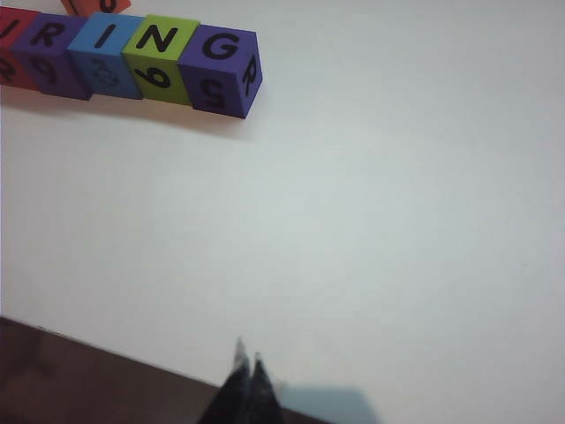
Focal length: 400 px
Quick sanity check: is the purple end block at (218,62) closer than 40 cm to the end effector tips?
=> yep
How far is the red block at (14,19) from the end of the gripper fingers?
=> 40.9 cm
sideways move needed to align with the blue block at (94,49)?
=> left 15.5 cm
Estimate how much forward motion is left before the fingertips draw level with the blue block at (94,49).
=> 28.7 cm
